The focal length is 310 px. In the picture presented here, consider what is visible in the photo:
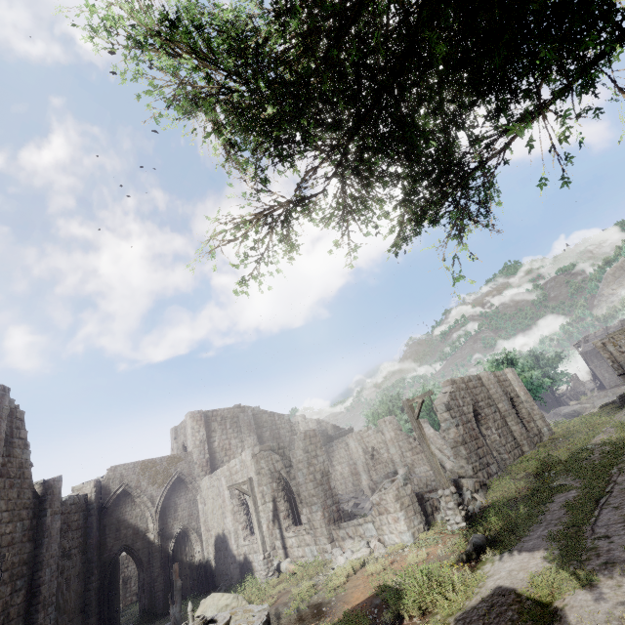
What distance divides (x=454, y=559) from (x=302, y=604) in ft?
16.4

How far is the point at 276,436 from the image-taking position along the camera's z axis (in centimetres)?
3328

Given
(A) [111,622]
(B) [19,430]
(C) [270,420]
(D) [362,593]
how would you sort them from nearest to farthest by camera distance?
1. (D) [362,593]
2. (B) [19,430]
3. (A) [111,622]
4. (C) [270,420]

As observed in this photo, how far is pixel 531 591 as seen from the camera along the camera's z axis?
19.1 ft

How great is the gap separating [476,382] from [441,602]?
18.1 metres

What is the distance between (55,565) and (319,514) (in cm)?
1424

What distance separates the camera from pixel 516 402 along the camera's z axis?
81.1 feet

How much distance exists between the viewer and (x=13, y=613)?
1373cm

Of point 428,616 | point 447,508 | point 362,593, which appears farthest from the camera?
point 447,508

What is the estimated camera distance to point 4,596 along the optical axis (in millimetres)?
13484

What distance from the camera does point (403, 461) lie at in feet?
91.0

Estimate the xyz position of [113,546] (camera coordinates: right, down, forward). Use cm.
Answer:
(-1336, 1573, 2102)

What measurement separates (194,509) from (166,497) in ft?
8.37

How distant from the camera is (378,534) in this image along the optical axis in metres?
12.9

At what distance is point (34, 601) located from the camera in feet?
48.6

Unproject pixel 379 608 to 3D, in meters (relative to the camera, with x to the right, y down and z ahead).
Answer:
(1.65, 7.30, 7.70)

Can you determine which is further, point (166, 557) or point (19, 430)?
point (166, 557)

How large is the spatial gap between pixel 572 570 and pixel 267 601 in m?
10.5

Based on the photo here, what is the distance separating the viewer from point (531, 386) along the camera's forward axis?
1170 inches

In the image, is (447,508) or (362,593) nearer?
(362,593)

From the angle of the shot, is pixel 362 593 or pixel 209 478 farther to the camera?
pixel 209 478

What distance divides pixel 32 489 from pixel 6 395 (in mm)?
5354

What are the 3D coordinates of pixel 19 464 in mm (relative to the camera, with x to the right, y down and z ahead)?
(-14908, 7714, 15875)
